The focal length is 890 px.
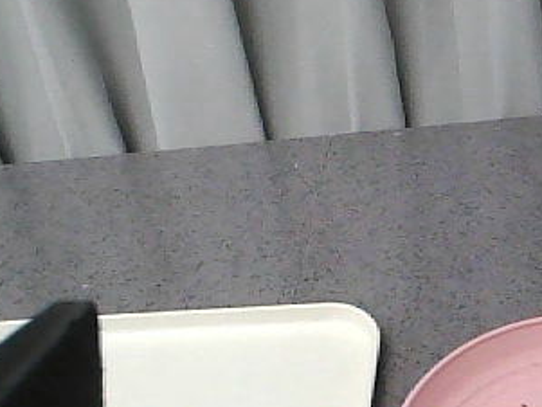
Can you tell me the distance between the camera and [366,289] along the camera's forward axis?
0.590 m

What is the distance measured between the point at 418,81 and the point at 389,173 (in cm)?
10.5

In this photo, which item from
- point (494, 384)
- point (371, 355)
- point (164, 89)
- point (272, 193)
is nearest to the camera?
point (494, 384)

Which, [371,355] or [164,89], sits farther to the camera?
[164,89]

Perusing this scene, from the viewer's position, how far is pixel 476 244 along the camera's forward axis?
60.9 cm

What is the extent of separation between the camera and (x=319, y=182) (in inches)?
28.59

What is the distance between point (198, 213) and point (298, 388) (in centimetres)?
23.8

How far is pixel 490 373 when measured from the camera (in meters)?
0.476

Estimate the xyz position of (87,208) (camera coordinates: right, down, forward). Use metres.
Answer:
(-0.151, 0.003, 0.765)

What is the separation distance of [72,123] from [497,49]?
385 millimetres

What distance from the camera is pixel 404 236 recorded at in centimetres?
63.6

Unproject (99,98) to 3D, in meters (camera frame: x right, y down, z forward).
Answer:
(-0.151, -0.095, 0.815)

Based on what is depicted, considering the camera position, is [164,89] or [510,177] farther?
[164,89]

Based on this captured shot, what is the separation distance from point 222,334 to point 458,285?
15.3 cm

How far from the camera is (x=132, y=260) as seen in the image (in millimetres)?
679

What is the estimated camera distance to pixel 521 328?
48.5 centimetres

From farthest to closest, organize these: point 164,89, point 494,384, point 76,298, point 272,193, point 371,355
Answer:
point 164,89 → point 272,193 → point 76,298 → point 371,355 → point 494,384

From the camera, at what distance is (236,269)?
642 millimetres

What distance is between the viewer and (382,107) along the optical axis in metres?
0.775

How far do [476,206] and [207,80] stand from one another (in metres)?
0.269

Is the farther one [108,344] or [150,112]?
[150,112]

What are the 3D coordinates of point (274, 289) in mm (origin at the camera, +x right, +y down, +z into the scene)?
(3, 58, 611)

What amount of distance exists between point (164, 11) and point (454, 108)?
0.862ft
